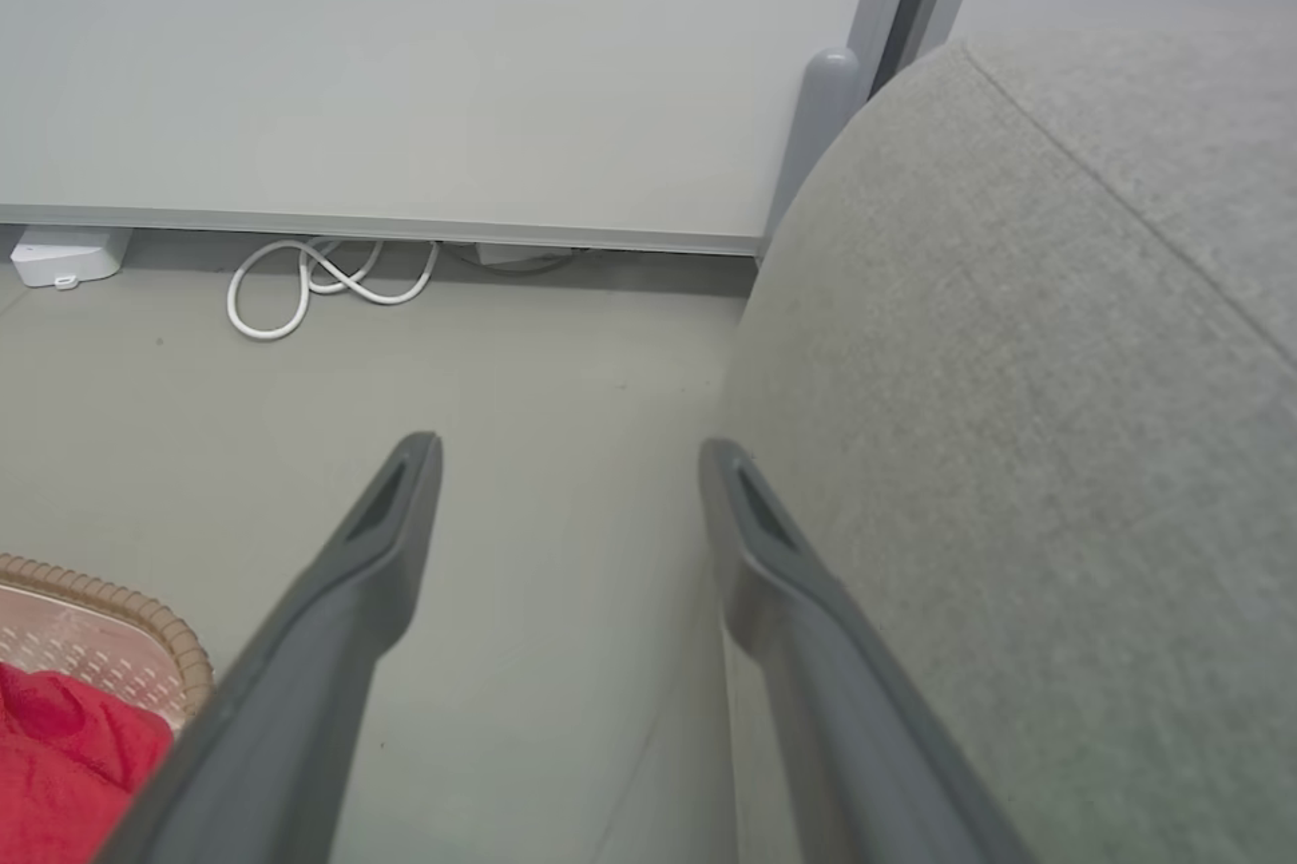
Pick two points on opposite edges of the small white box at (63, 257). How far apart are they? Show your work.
Physical size: about 10.3 cm
Edges: (11, 257), (122, 259)
Size in the image = sqrt((122 - 11)^2 + (259 - 257)^2) = 111 px
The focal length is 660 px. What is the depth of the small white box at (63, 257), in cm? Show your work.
Depth = focal length * physical size / size in the image = 660 * 10.3 / 111 = 61.2 cm
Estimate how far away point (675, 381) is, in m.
0.580
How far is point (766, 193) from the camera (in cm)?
56.8
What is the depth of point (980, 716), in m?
0.112
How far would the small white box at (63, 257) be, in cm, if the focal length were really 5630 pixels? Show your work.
Depth = focal length * physical size / size in the image = 5630 * 10.3 / 111 = 522.4 cm
